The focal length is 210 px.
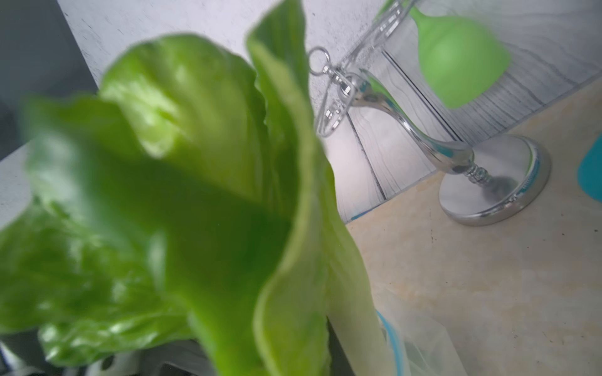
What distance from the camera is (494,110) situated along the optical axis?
0.359 m

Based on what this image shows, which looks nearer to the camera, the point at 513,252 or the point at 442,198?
the point at 513,252

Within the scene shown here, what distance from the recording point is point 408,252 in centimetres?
41.9

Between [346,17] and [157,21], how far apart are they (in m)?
0.394

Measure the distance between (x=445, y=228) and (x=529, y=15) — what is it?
290 millimetres

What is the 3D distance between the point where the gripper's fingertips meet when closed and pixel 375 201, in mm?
551

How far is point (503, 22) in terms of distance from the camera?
0.943 feet

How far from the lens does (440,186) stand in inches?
15.52

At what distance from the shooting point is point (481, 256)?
0.974 feet

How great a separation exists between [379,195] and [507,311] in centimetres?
35.9

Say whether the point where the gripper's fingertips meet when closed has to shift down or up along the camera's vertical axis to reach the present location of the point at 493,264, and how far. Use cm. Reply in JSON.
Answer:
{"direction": "down", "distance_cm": 3.1}

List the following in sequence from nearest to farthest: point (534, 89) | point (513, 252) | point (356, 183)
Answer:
point (513, 252), point (534, 89), point (356, 183)

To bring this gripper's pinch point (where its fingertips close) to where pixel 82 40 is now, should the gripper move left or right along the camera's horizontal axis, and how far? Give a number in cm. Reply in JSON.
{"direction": "left", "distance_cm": 54.8}

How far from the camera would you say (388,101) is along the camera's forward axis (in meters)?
0.290

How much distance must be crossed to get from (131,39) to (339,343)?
0.697 m

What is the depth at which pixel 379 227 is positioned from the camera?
0.544 metres

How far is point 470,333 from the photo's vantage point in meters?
0.268

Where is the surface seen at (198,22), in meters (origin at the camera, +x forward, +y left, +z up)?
(0.416, 0.196, 0.325)

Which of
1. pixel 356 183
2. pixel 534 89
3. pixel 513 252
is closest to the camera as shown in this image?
pixel 513 252

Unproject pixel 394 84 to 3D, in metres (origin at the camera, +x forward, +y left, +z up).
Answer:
(0.385, -0.179, 0.195)

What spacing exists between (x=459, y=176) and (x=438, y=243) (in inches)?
4.54

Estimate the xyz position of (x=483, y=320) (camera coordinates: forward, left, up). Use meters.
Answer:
(0.262, -0.233, -0.142)

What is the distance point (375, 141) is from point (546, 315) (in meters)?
0.360

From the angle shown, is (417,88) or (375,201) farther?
(375,201)

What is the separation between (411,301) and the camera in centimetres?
36.2

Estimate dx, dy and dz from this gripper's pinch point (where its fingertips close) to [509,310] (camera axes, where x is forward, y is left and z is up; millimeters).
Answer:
(149, -247, -70)
